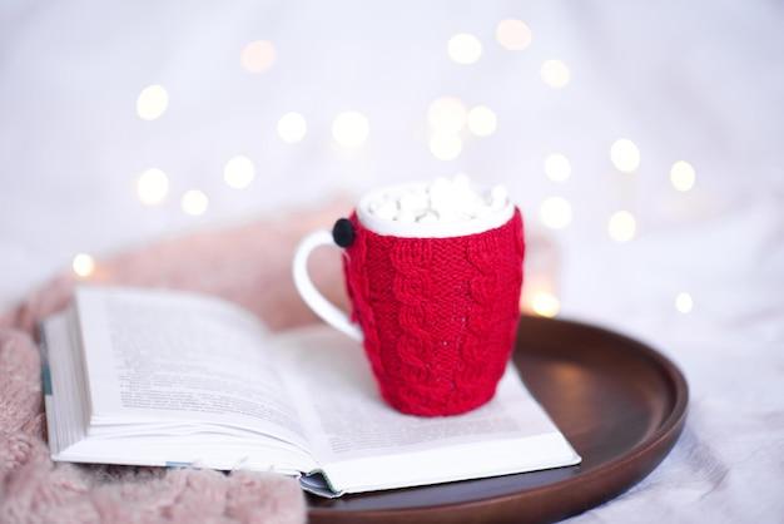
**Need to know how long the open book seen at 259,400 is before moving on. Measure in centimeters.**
26.8 centimetres

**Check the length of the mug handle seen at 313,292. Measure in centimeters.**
6.1 centimetres

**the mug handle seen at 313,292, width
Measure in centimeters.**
3.2 centimetres

